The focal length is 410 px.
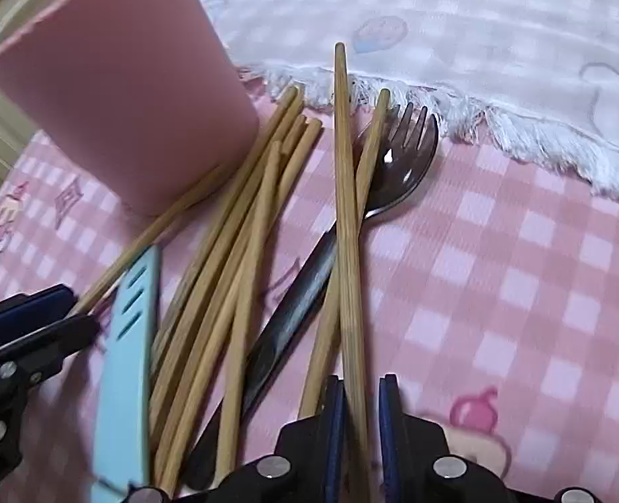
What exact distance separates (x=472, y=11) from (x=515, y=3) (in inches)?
1.13

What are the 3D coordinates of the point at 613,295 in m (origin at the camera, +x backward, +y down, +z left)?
(-0.113, 0.013, -0.103)

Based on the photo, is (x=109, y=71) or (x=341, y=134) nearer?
(x=109, y=71)

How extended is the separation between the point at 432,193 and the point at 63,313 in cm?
17.4

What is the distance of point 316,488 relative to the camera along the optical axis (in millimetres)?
74

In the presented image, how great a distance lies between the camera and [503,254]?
13.1 cm

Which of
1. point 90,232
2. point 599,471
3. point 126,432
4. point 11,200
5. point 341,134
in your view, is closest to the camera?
point 599,471

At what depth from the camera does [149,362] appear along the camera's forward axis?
0.475 ft

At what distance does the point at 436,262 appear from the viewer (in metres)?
0.137

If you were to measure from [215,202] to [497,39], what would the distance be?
15.7cm

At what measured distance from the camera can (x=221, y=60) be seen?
0.154 m

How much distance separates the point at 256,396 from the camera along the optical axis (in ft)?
0.435

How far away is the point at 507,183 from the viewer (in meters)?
0.142

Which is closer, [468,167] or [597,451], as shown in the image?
[597,451]

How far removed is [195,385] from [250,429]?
0.025m

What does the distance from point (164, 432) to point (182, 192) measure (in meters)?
0.097

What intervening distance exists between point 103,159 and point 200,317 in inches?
2.86

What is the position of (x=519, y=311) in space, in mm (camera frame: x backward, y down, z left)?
(-122, 19, -68)

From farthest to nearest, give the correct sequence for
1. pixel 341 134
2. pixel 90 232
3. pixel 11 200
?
1. pixel 11 200
2. pixel 90 232
3. pixel 341 134

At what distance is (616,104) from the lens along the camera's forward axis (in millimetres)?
139

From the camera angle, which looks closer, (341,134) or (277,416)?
(277,416)

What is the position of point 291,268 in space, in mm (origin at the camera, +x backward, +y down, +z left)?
(-152, 6, 7)

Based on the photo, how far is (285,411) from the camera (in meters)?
0.130
